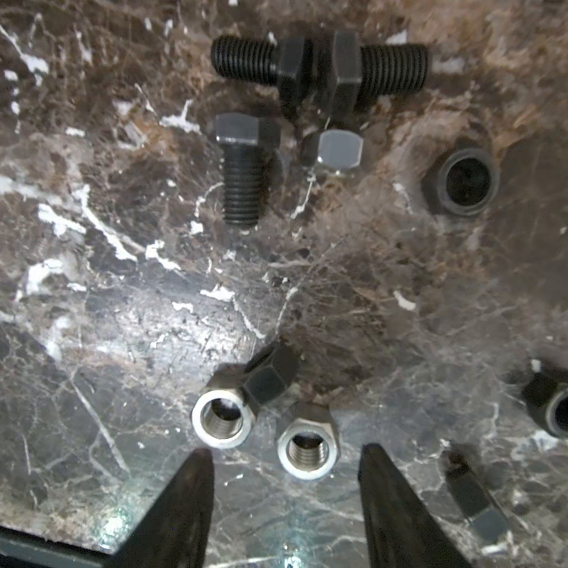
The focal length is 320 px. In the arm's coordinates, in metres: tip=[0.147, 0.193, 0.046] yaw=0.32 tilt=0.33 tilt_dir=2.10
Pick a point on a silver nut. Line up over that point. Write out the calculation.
Silver nut: pixel (305, 434)
Where the gripper would land: (294, 408)
Gap right in the image ~ 0.005 m
Gap up in the image ~ -0.014 m
Image right, in the arm's axes = (cos(yaw), sin(yaw)) = (cos(0.32), sin(0.32)) = (0.949, 0.315)
Image up, in the arm's axes = (-sin(yaw), cos(yaw)) = (-0.315, 0.949)
Move = gap right * image right + gap up * image up = 0.005 * (0.949, 0.315) + (-0.014) * (-0.315, 0.949) = (0.009, -0.012) m
Goal = tip + move = (0.147, 0.193) + (0.009, -0.012) = (0.156, 0.181) m
Length of the move = sqrt(0.009**2 + (-0.012)**2) = 0.015 m
Already lined up (within 0.02 m)? 0.015 < 0.02, so yes
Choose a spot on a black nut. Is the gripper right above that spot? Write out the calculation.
Black nut: pixel (270, 371)
Where the gripper would land: (294, 408)
Gap right in the image ~ -0.007 m
Gap up in the image ~ 0.019 m
Image right, in the arm's axes = (cos(yaw), sin(yaw)) = (cos(0.32), sin(0.32)) = (0.949, 0.315)
Image up, in the arm's axes = (-sin(yaw), cos(yaw)) = (-0.315, 0.949)
Move = gap right * image right + gap up * image up = -0.007 * (0.949, 0.315) + 0.019 * (-0.315, 0.949) = (-0.013, 0.016) m
Goal = tip + move = (0.147, 0.193) + (-0.013, 0.016) = (0.134, 0.209) m
Length of the move = sqrt((-0.013)**2 + 0.016**2) = 0.021 m
Lined up (within 0.02 m)? 0.021 >= 0.02, so no
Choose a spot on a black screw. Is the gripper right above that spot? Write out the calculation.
Black screw: pixel (248, 137)
Where the gripper would land: (294, 408)
Gap right in the image ~ -0.014 m
Gap up in the image ~ 0.091 m
Image right, in the arm's axes = (cos(yaw), sin(yaw)) = (cos(0.32), sin(0.32)) = (0.949, 0.315)
Image up, in the arm's axes = (-sin(yaw), cos(yaw)) = (-0.315, 0.949)
Move = gap right * image right + gap up * image up = -0.014 * (0.949, 0.315) + 0.091 * (-0.315, 0.949) = (-0.042, 0.082) m
Goal = tip + move = (0.147, 0.193) + (-0.042, 0.082) = (0.105, 0.275) m
Length of the move = sqrt((-0.042)**2 + 0.082**2) = 0.092 m
Lined up (within 0.02 m)? 0.092 >= 0.02, so no
